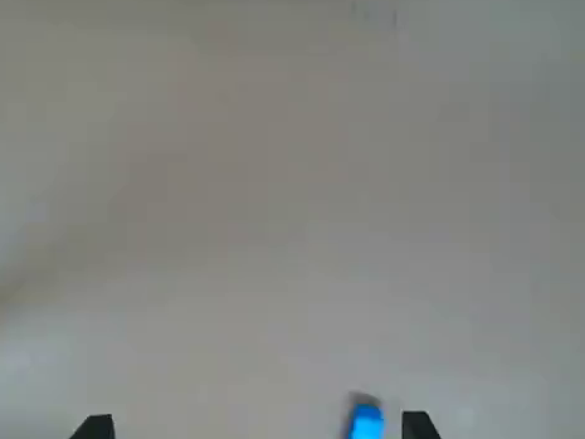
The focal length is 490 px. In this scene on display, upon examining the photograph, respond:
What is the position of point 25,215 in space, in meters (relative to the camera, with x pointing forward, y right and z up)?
(0.365, -0.201, 0.003)

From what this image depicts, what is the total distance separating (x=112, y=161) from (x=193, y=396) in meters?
0.19

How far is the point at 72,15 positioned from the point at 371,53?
0.682ft

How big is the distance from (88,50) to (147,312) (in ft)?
0.63

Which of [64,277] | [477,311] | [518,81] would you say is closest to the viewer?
[518,81]

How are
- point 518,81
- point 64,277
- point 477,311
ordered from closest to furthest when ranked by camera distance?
point 518,81 < point 477,311 < point 64,277

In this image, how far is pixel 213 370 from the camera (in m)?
0.37

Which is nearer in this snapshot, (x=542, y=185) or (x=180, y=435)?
(x=542, y=185)

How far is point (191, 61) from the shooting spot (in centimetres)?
33.9

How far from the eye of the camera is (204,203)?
35.3cm

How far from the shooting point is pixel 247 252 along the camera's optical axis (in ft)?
1.16

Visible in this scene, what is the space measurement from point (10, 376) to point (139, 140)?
0.22 meters

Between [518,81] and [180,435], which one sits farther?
[180,435]

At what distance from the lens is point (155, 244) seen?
1.180 feet

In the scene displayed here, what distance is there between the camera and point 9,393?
15.25 inches

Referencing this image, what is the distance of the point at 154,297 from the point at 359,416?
0.18m

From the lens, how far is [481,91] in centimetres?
32.6

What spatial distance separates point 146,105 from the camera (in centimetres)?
34.6

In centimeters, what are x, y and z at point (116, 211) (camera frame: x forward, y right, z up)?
(35.9, -13.0, 0.5)

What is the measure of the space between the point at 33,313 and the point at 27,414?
0.09 meters

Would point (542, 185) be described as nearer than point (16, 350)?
Yes

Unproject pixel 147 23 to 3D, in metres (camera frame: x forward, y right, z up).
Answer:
(0.339, -0.099, 0.134)

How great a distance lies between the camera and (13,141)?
35.8 cm
